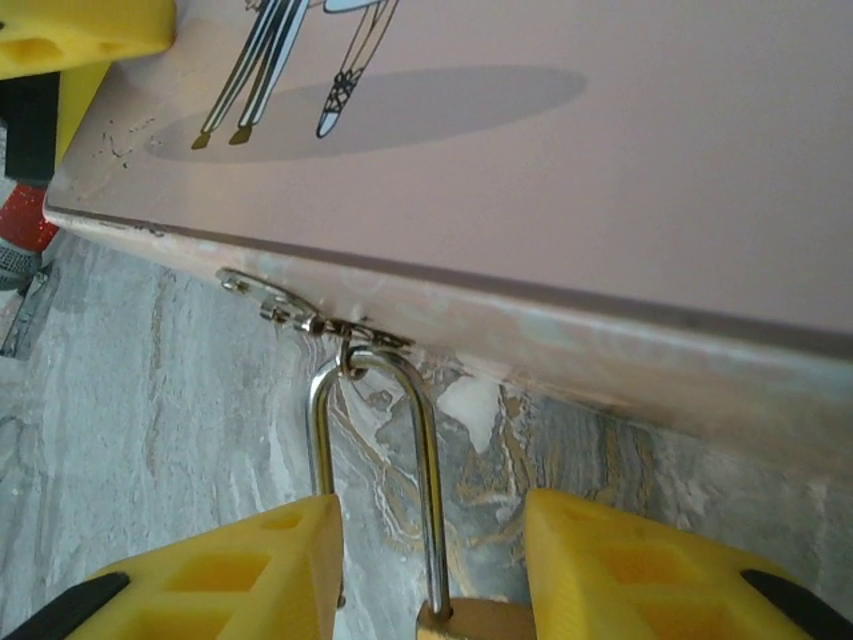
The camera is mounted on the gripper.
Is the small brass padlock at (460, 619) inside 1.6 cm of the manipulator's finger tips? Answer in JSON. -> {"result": false}
